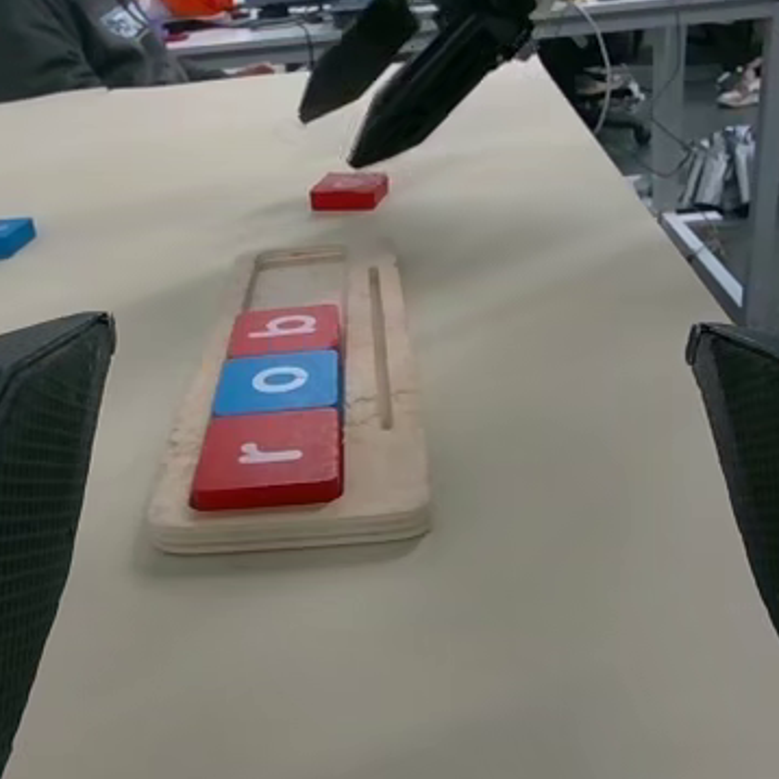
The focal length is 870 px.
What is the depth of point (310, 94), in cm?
39.4
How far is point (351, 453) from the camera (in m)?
0.187
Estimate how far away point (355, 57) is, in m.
0.368
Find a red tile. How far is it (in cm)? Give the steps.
Location: (266, 458)
Edge pixels: (198, 465), (339, 455)
Span in the image = sqrt((339 - 198)**2 + (465 - 455)**2) = 141 px
True span ~ 3.0 cm
Depth = focal length * true span / span in the image = 870 * 3.0 / 141 = 18.5 cm
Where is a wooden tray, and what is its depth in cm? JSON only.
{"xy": [381, 505], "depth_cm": 17.0}
